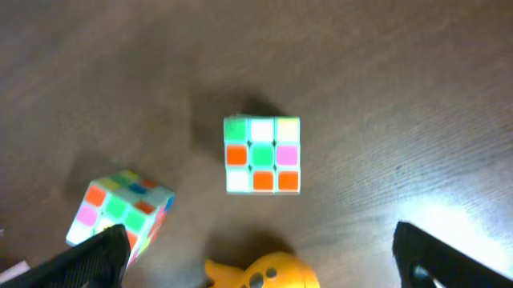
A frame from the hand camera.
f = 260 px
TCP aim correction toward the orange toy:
0.8 inches right, 4.4 inches down
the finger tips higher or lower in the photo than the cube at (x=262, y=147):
lower
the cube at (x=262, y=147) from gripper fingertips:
4.1 inches
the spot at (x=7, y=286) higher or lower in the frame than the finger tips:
lower
